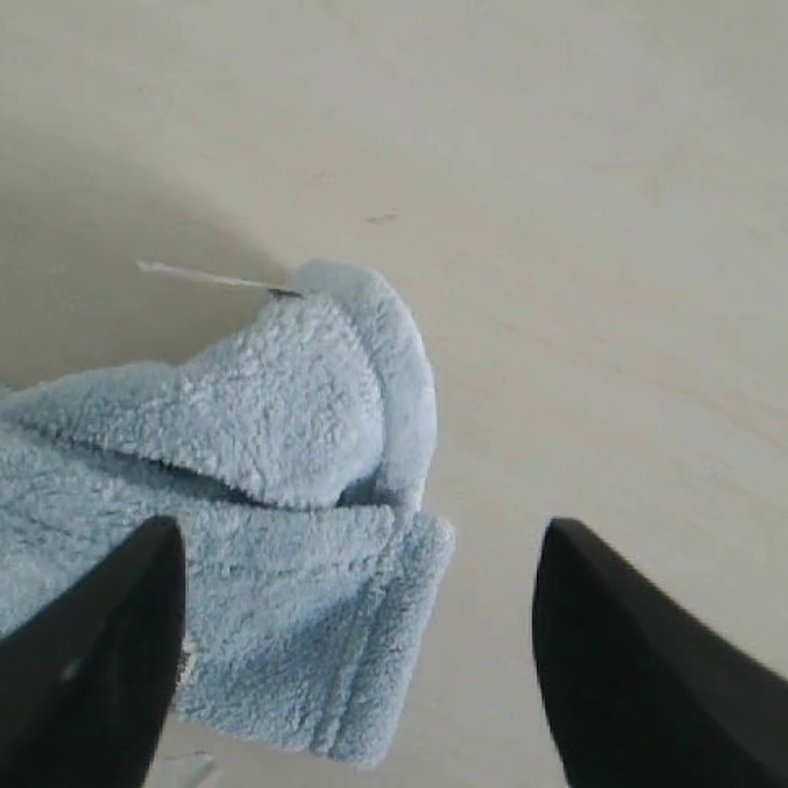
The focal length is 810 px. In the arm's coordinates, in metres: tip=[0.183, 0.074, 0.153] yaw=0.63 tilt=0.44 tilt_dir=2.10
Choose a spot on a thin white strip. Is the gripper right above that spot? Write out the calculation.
Thin white strip: at (201, 276)
Spot straight below the gripper: (341, 500)
Error right in the picture ≈ -0.048 m
Error up in the picture ≈ 0.071 m
Picture right, in the arm's axes = (cos(yaw), sin(yaw)) = (cos(0.63), sin(0.63)) = (0.808, 0.589)
Picture up, in the arm's axes = (-sin(yaw), cos(yaw)) = (-0.589, 0.808)
Move = error right * picture right + error up * picture up = -0.048 * (0.808, 0.589) + 0.071 * (-0.589, 0.808) = (-0.081, 0.029) m
Goal = tip + move = (0.183, 0.074) + (-0.081, 0.029) = (0.102, 0.103) m
Length of the move = sqrt((-0.081)^2 + 0.029^2) = 0.086 m
Lined up (within 0.02 m)? 0.086 >= 0.02, so no
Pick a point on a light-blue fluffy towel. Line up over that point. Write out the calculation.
Light-blue fluffy towel: at (242, 493)
Spot straight below the gripper: (341, 500)
Error right in the picture ≈ -0.029 m
Error up in the picture ≈ 0.003 m
Picture right, in the arm's axes = (cos(yaw), sin(yaw)) = (cos(0.63), sin(0.63)) = (0.808, 0.589)
Picture up, in the arm's axes = (-sin(yaw), cos(yaw)) = (-0.589, 0.808)
Move = error right * picture right + error up * picture up = -0.029 * (0.808, 0.589) + 0.003 * (-0.589, 0.808) = (-0.025, -0.015) m
Goal = tip + move = (0.183, 0.074) + (-0.025, -0.015) = (0.158, 0.059) m
Length of the move = sqrt((-0.025)^2 + (-0.015)^2) = 0.029 m
Lined up before moving (within 0.02 m)? 0.029 >= 0.02, so no
